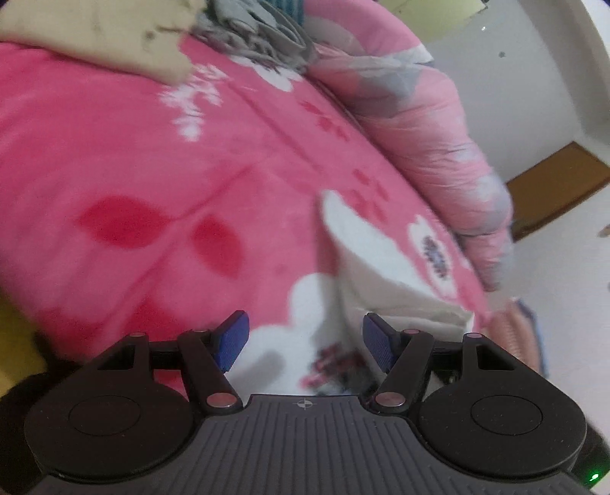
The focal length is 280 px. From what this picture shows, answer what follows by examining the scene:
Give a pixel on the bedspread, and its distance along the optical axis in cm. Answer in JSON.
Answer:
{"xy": [152, 160], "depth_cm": 17.1}

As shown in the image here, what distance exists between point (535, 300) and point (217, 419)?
6.790 feet

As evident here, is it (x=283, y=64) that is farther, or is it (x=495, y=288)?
(x=495, y=288)

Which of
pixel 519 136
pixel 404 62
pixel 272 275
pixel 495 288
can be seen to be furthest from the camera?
pixel 519 136

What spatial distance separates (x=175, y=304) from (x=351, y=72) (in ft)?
1.95

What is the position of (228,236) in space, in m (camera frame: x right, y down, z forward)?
(-0.055, -0.011, 0.200)

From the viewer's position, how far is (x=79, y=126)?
0.429ft

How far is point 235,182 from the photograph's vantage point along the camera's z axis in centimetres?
23.1

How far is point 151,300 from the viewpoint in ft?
0.45

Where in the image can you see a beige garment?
(95, 34)

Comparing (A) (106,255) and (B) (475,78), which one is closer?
(A) (106,255)

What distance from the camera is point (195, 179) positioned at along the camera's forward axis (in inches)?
7.75

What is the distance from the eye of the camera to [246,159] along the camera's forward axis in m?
0.26

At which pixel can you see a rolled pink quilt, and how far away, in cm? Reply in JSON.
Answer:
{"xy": [438, 152], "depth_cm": 64.3}

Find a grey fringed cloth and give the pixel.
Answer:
(259,34)

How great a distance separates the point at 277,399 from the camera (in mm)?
62

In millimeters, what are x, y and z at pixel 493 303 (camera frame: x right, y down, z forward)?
(1337, 372, 1707)

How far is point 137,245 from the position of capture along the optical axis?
5.58 inches

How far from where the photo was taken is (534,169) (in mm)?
2076

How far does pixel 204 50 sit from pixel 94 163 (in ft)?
0.92

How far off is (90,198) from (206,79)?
22.7cm
